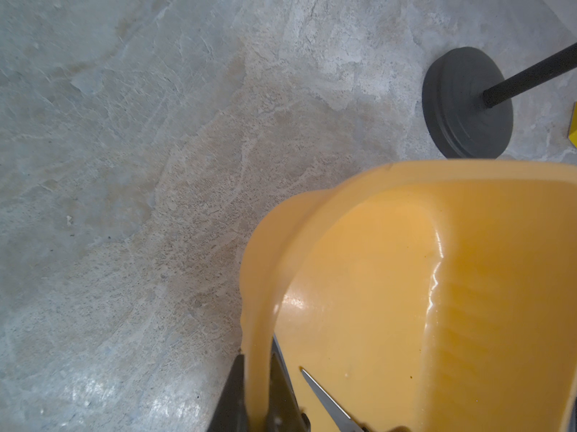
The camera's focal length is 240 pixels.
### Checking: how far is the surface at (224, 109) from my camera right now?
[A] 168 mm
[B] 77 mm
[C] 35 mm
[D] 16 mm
A

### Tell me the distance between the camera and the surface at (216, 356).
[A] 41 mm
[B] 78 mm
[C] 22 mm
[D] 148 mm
D

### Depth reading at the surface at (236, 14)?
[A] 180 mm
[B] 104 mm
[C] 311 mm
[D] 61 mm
A

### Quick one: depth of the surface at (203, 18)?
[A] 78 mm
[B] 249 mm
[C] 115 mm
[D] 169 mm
D

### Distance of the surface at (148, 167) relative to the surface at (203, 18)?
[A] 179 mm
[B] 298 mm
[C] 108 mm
C

